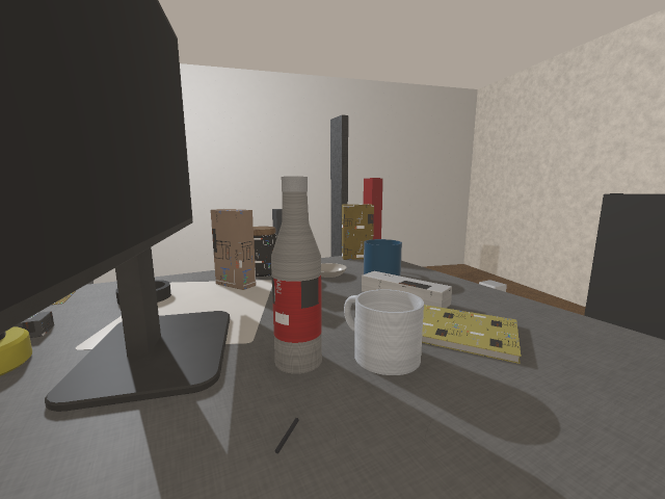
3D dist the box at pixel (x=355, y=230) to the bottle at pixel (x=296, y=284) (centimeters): 62.7
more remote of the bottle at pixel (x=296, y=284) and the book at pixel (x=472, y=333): book
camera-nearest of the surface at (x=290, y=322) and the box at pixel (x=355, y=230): surface at (x=290, y=322)
